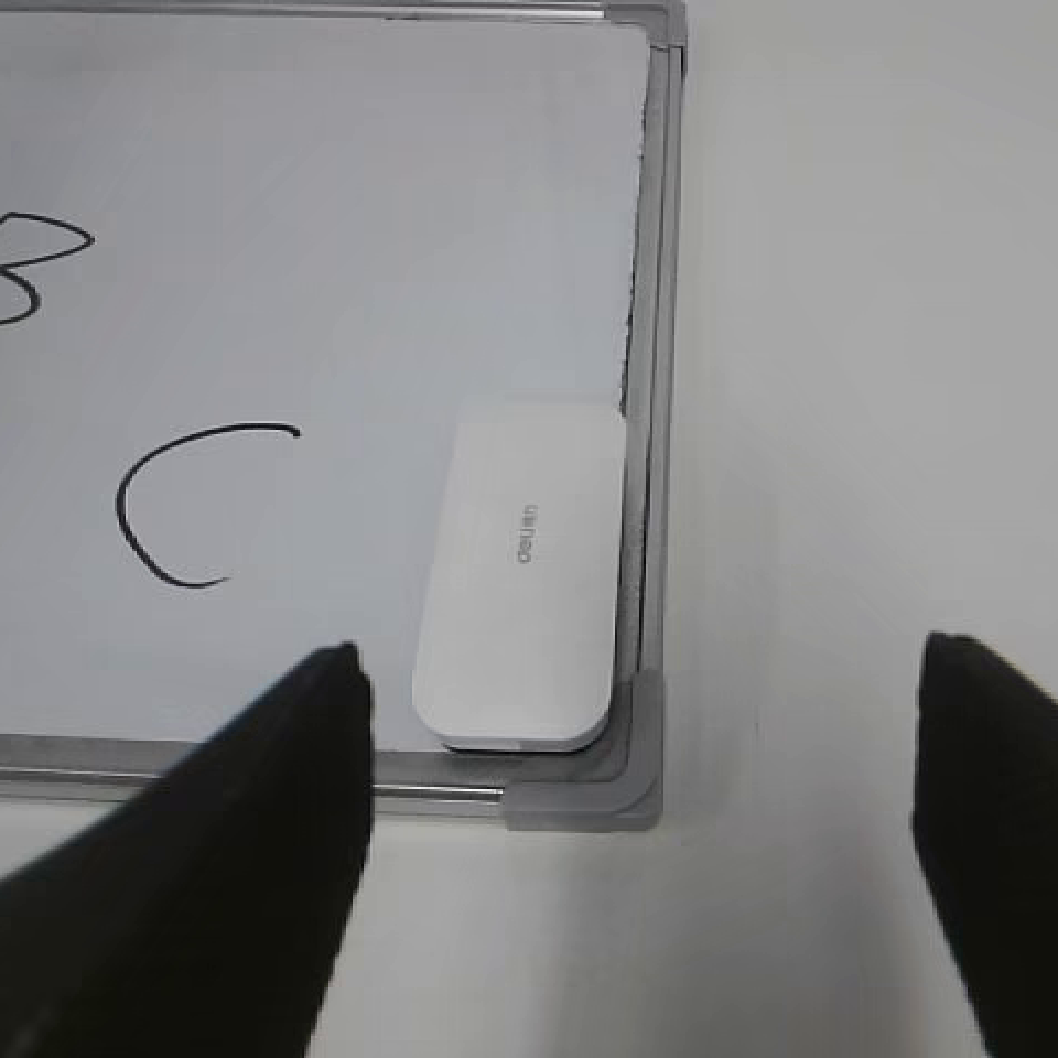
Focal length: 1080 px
estimated width of the eraser ... 0.064 meters.
depth at the eraser ... 0.369 meters.
